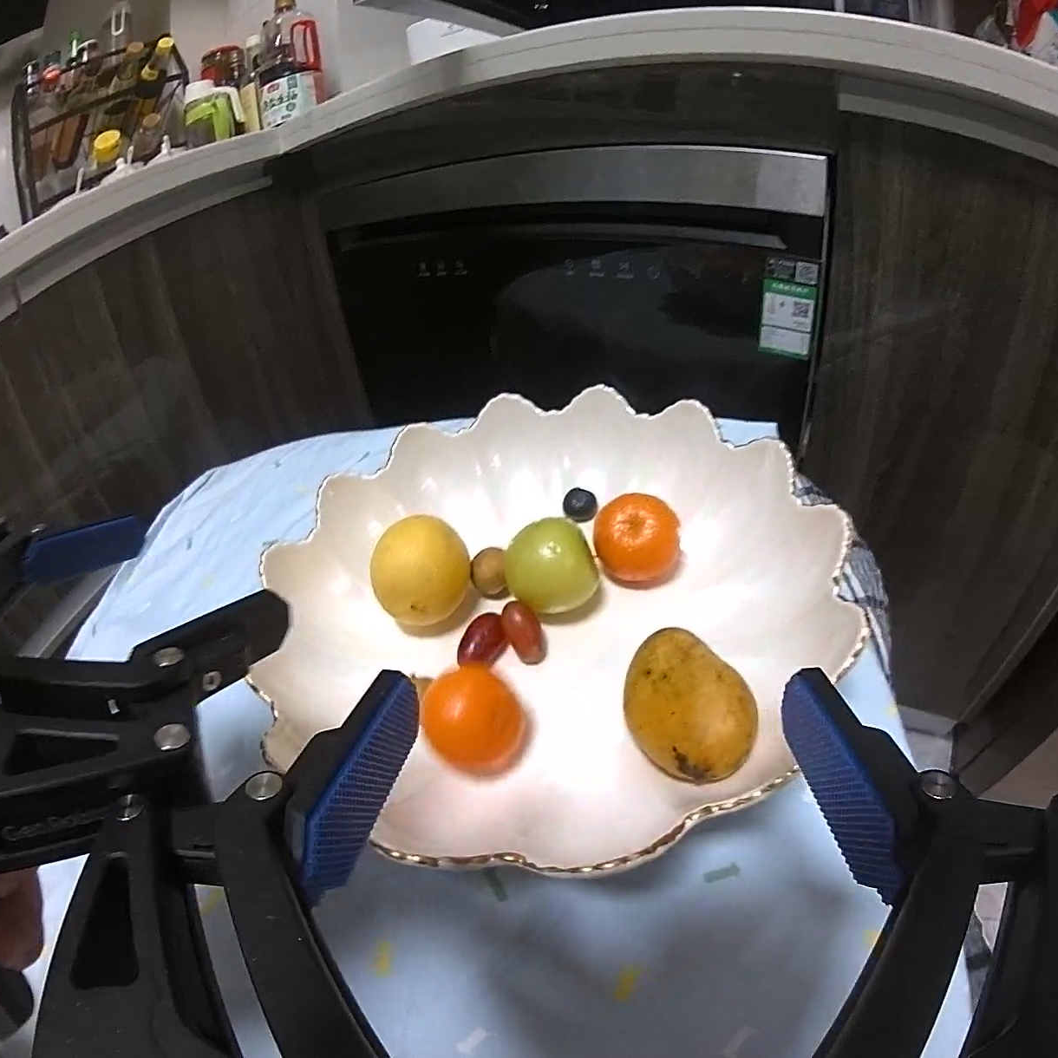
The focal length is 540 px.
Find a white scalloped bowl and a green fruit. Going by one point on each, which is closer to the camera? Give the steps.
White scalloped bowl: at (584, 805), depth ≈ 19.7 cm
Green fruit: at (550, 566), depth ≈ 25.5 cm
Depths: 19.7 < 25.5
Answer: white scalloped bowl
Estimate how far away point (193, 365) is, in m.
0.48
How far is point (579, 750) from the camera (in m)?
0.22
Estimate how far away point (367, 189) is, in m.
0.48
